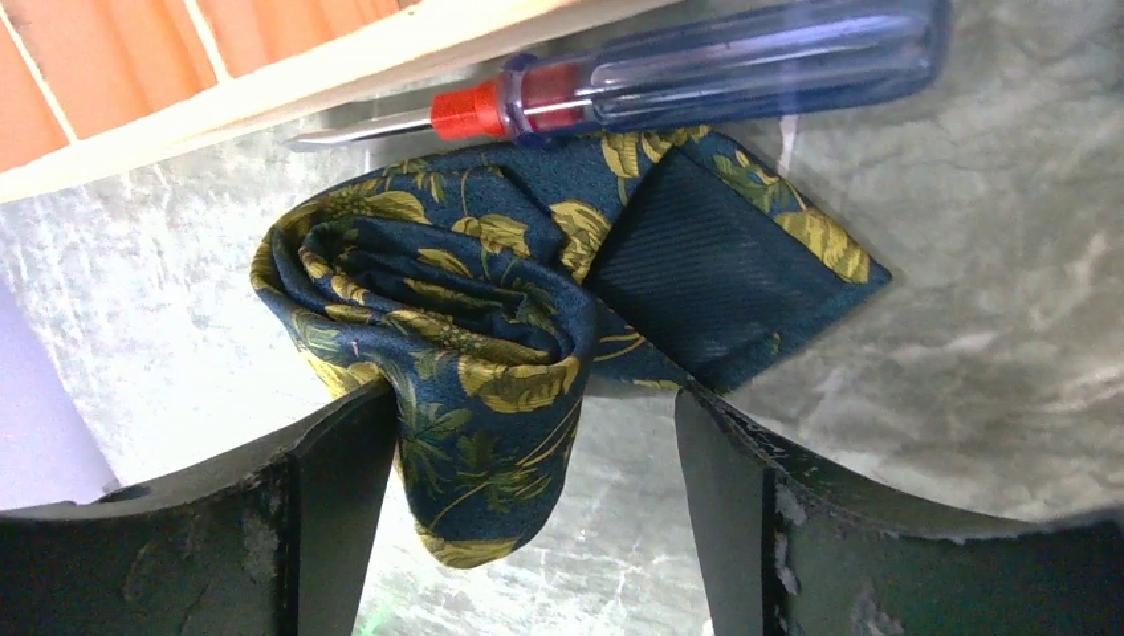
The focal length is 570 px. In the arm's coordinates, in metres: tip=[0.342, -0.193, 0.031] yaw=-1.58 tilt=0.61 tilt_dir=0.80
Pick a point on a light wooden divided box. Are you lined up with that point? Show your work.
Light wooden divided box: at (142, 78)
Where the gripper would land if lowered vertically: (537, 388)
Error right in the image ≈ -0.122 m
Error up in the image ≈ 0.071 m
Image right, in the arm's axes = (cos(yaw), sin(yaw)) = (cos(-1.58), sin(-1.58)) = (-0.009, -1.000)
Image up, in the arm's axes = (-sin(yaw), cos(yaw)) = (1.000, -0.009)
Move = error right × image right + error up × image up = -0.122 × (-0.009, -1.000) + 0.071 × (1.000, -0.009) = (0.072, 0.121) m
Target = tip + move = (0.342, -0.193) + (0.072, 0.121) = (0.414, -0.072) m
Distance to move = √(0.072² + 0.121²) = 0.141 m
Lined up (within 0.02 m)? 0.141 ≥ 0.02, so no
